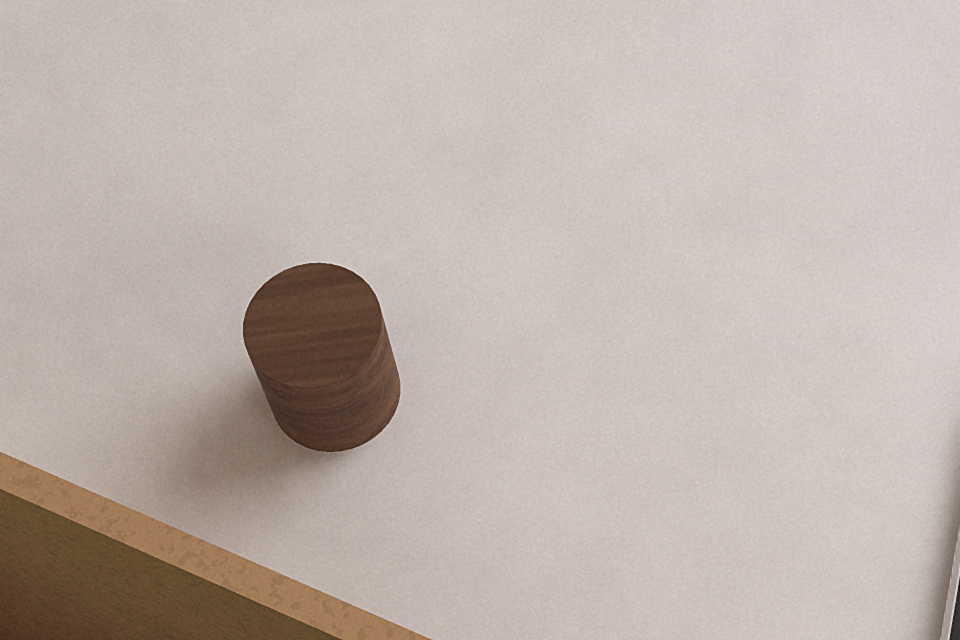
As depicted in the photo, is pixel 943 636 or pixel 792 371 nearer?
pixel 943 636

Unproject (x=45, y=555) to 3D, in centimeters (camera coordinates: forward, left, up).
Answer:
(44.6, 9.6, -5.2)

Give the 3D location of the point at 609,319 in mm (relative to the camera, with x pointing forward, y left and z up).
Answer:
(608, -39, 0)

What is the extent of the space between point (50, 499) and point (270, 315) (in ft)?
0.547

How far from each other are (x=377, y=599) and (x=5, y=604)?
10.7 cm

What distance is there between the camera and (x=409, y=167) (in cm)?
64.0

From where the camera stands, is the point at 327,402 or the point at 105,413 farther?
the point at 105,413

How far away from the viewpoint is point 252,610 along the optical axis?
40.2 centimetres

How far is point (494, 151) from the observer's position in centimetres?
64.0

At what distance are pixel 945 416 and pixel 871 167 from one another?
0.086m

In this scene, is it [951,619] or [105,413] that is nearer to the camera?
[951,619]

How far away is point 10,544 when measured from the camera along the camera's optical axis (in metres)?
0.453

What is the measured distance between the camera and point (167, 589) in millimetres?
421

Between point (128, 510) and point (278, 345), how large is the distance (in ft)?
0.530

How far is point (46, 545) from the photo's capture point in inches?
17.21

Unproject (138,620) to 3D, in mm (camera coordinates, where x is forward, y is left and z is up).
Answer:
(461, 78, -69)

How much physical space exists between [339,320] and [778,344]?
5.21 inches

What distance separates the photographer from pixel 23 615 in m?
0.522

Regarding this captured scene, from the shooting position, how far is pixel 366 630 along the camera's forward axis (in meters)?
0.390

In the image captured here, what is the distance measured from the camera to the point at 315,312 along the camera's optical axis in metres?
0.568
